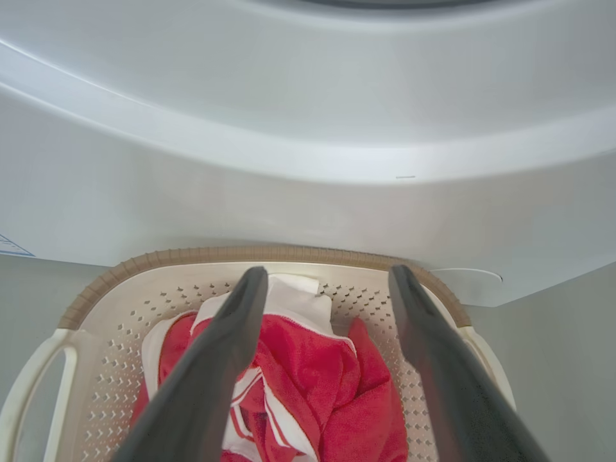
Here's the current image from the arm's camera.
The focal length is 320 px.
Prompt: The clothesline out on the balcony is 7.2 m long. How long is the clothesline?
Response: 7.2 m long.

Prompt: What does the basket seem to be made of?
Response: It seems to be made of plastic.

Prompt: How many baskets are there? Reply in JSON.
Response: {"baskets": 1}

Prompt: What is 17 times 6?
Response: 17 times 6 is 102.

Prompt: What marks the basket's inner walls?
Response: They are dotted with many small holes.

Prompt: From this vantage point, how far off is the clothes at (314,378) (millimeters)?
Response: roughly 248 mm

